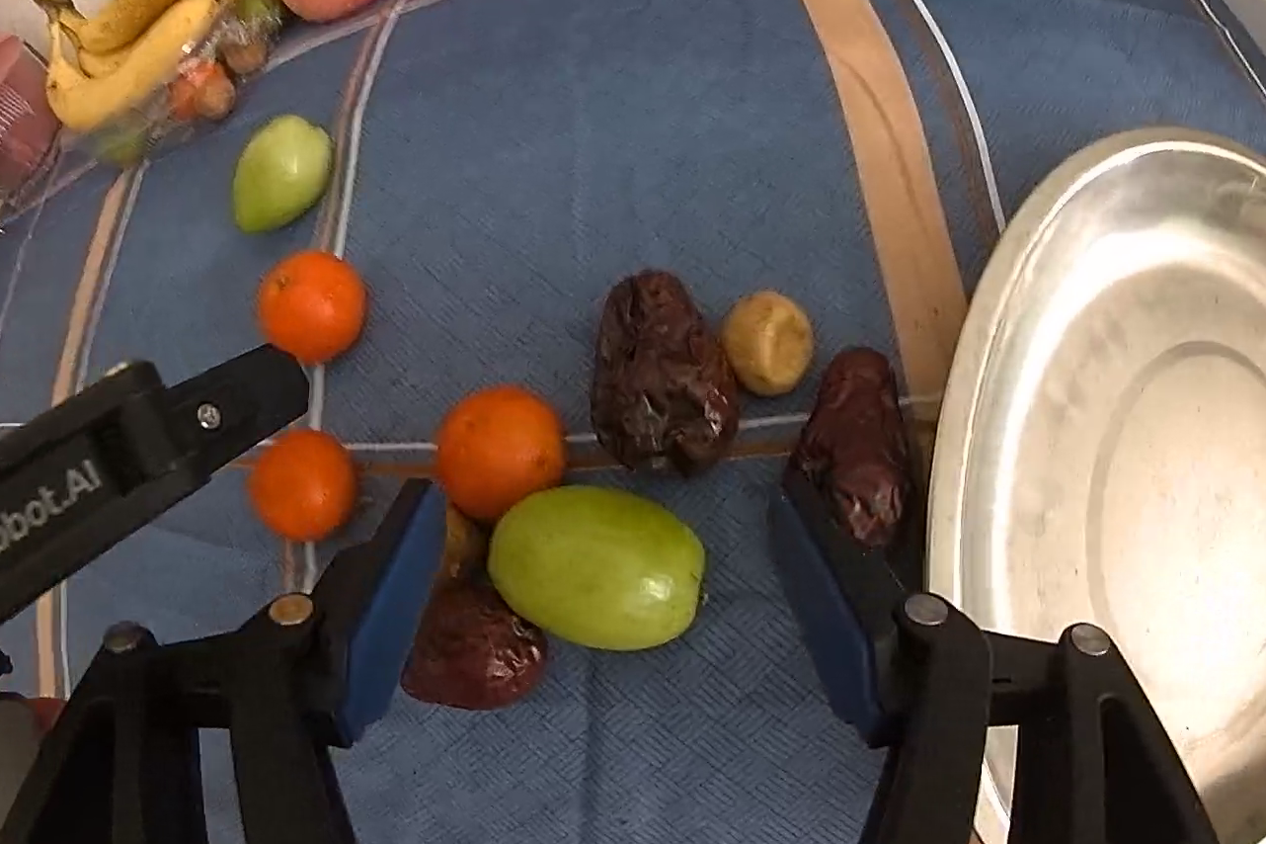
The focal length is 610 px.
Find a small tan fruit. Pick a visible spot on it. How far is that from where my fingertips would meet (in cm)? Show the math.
Where the fingertips would meet: pixel (607, 501), depth ≈ 12.9 cm
Small tan fruit: pixel (767, 342), depth ≈ 14.9 cm
Ahead = object depth − fingertip depth = 14.9 − 12.9 = 2.0 cm
Right of the fingertips ≈ 4.0 cm
Down from the fingertips ≈ -3.5 cm
Total distance = √(ahead² + right² + down²) = √(2.0² + 4.0² + (-3.5)²) = 5.7 cm
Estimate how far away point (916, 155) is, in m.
0.170
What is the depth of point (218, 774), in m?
0.156
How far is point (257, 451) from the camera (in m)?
0.202
